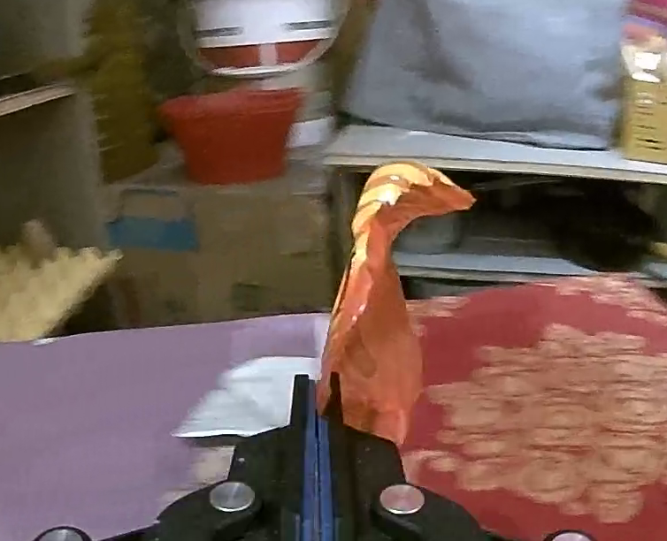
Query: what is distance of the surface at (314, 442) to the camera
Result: Roughly 10.0cm
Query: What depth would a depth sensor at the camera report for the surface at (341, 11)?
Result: Roughly 97.9cm
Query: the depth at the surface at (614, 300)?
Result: Roughly 48.6cm
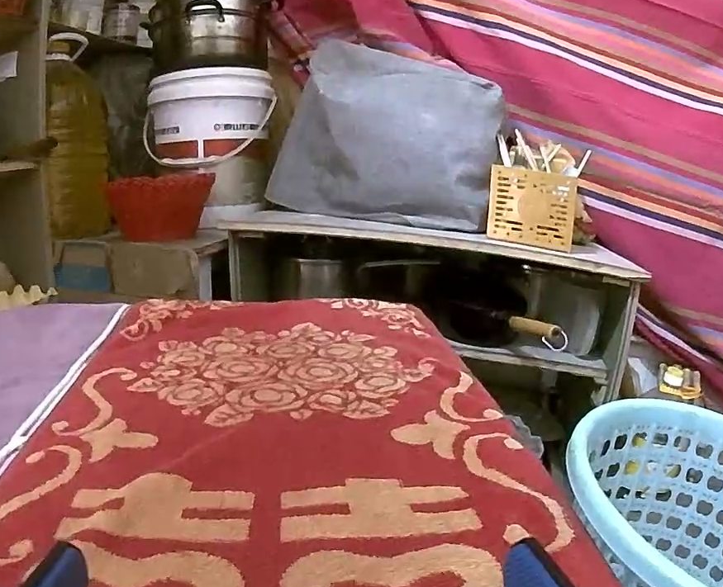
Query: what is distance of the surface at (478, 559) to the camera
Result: Roughly 20.6cm
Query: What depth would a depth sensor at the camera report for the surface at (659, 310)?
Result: Roughly 113.5cm
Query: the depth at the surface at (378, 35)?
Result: Roughly 111.0cm
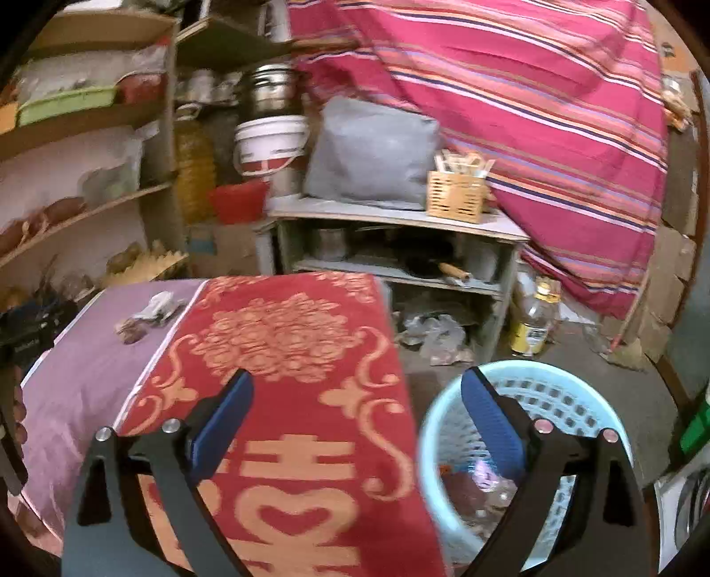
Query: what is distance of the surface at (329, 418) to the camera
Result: Roughly 25.0cm
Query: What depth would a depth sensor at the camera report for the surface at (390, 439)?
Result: Roughly 22.5cm
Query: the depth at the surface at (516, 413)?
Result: Roughly 7.4cm
